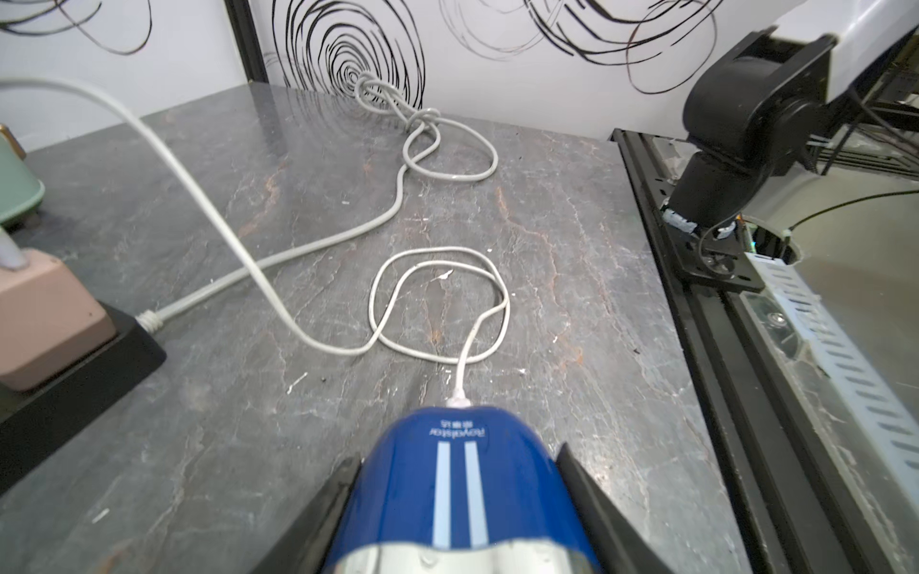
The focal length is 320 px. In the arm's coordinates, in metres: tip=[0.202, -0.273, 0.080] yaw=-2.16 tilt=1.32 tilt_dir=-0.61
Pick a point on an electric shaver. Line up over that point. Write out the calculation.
Electric shaver: at (457, 487)
Where the gripper would land: (457, 471)
Gap right in the picture ≈ -0.002 m
Gap up in the picture ≈ -0.011 m
Picture right, in the arm's axes = (cos(yaw), sin(yaw)) = (cos(-2.16), sin(-2.16)) = (-0.556, -0.831)
Picture up, in the arm's axes = (-sin(yaw), cos(yaw)) = (0.831, -0.556)
Move = gap right * picture right + gap up * picture up = -0.002 * (-0.556, -0.831) + (-0.011) * (0.831, -0.556) = (-0.008, 0.008) m
New position = tip + move = (0.202, -0.273) + (-0.008, 0.008) = (0.194, -0.265) m
Length of the move = sqrt((-0.008)^2 + 0.008^2) = 0.011 m
Lined up before moving (within 0.02 m)? 0.011 < 0.02, so yes
